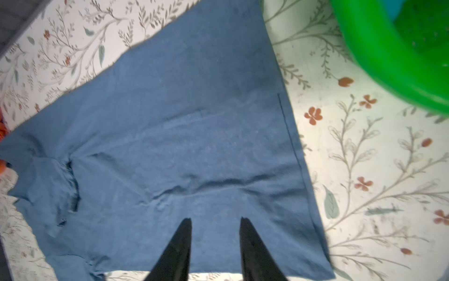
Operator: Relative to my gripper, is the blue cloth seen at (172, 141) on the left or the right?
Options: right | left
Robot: left
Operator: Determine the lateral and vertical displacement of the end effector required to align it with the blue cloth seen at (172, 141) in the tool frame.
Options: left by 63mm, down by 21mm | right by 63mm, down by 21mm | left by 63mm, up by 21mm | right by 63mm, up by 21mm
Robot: left by 63mm, down by 21mm
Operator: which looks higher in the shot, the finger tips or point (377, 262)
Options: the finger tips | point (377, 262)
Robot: the finger tips
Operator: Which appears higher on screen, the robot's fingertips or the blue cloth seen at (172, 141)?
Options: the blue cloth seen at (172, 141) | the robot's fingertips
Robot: the blue cloth seen at (172, 141)
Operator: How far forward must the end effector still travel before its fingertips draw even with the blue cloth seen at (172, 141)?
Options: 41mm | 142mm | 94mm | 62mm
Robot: 142mm
